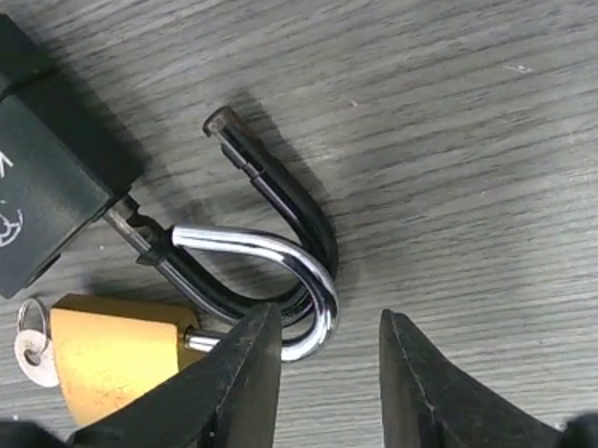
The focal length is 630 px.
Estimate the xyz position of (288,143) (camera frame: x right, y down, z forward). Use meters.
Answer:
(-0.002, -0.019, 0.148)

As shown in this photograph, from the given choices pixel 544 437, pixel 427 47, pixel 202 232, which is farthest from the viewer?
pixel 202 232

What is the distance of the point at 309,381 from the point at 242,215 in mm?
53

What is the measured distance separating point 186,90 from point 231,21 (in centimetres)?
2.0

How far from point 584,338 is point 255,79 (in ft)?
0.324

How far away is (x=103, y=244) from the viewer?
17.8 centimetres

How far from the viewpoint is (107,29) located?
0.151 meters

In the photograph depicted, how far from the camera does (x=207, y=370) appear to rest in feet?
0.329

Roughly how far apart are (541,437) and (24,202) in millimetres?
122

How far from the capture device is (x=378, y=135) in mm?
141

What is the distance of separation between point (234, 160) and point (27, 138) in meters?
0.045

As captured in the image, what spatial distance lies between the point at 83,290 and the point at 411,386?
0.124 metres

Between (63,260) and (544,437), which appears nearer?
(544,437)

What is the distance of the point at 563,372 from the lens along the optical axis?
0.495 ft

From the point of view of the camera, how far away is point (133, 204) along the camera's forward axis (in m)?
0.155

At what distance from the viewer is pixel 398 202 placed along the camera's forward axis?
14.6 cm

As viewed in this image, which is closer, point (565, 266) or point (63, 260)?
point (565, 266)

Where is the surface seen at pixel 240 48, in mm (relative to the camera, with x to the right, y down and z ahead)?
(-13, -39, 142)

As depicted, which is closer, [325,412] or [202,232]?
[202,232]

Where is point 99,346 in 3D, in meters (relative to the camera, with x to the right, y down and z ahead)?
(-0.054, 0.033, 0.172)

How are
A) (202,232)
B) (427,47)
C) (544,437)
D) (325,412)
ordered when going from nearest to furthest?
1. (544,437)
2. (427,47)
3. (202,232)
4. (325,412)

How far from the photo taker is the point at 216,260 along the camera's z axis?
16.7cm

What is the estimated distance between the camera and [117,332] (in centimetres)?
17.0
